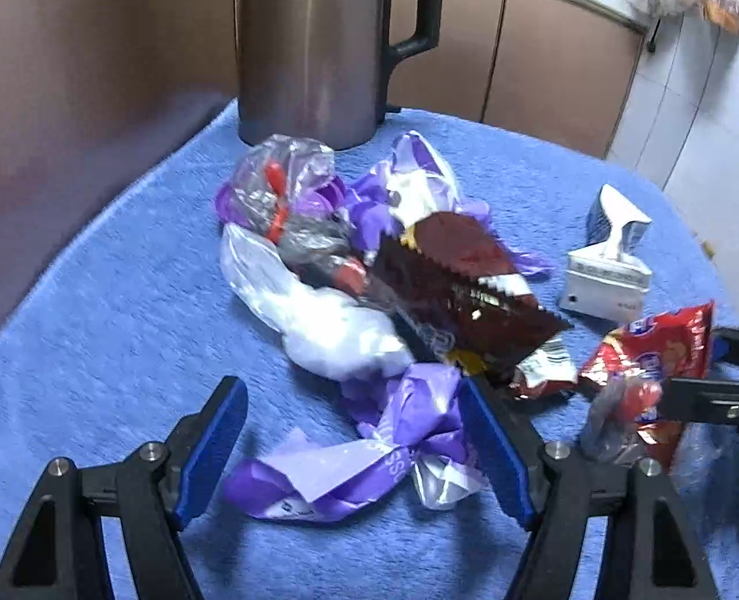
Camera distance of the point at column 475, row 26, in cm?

71.7 centimeters.

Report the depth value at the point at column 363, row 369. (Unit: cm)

12.6 centimeters.

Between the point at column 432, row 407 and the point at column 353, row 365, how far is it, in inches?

1.3 inches.

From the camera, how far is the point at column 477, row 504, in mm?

123 millimeters.

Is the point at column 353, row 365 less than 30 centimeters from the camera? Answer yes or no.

Yes.

